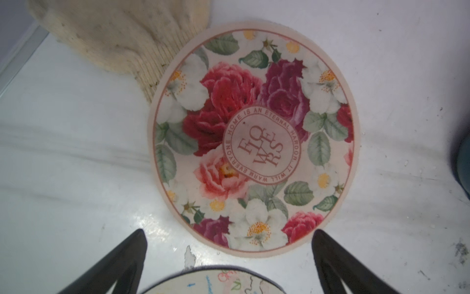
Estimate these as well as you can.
The rose coaster at (x=253, y=126) is at a depth of 5.1 inches.
The rose coaster at (x=253, y=126) is approximately 6.9 inches in width.
